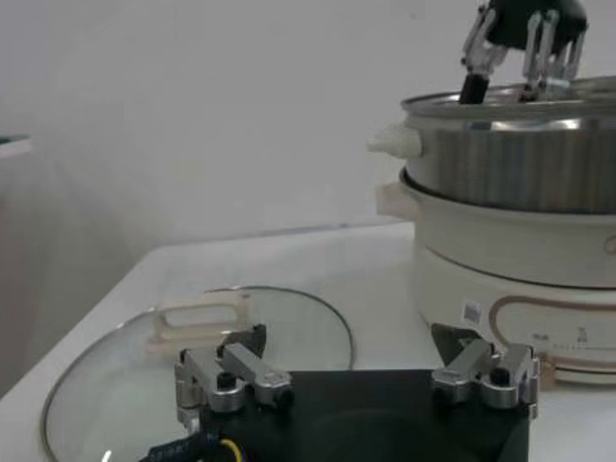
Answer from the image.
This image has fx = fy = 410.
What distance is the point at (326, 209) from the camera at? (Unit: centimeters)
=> It's about 71.9 centimetres away.
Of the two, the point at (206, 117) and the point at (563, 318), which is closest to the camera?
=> The point at (563, 318) is nearer the lens.
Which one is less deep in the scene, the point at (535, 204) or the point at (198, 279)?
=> The point at (535, 204) is nearer.
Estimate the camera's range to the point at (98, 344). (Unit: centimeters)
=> Looks like 45.9 centimetres.
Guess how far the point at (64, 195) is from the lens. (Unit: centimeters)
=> Somewhere near 73.6 centimetres.
